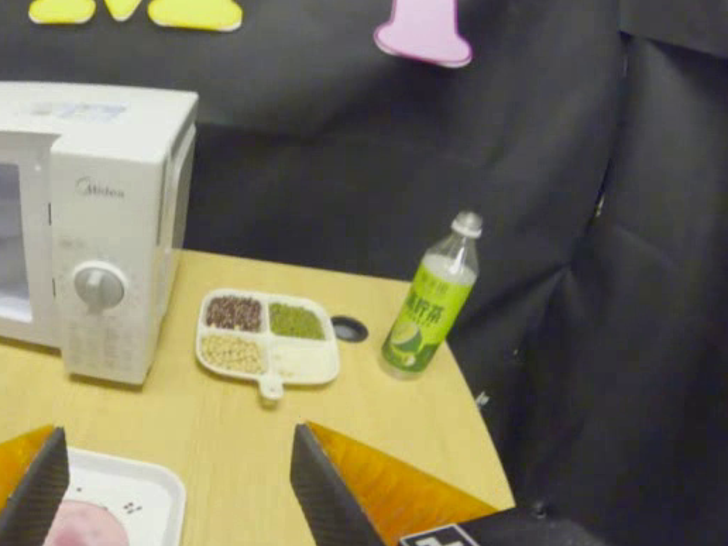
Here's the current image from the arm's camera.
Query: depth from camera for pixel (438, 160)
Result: 75.0 centimeters
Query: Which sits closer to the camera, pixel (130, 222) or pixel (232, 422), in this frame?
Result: pixel (130, 222)
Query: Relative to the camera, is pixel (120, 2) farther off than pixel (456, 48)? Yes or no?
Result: no
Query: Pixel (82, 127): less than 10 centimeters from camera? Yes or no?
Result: no
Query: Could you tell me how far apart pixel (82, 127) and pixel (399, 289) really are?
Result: 55.9 centimeters
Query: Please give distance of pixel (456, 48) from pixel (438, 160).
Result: 22.0 centimeters
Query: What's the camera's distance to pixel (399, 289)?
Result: 73.9 centimeters
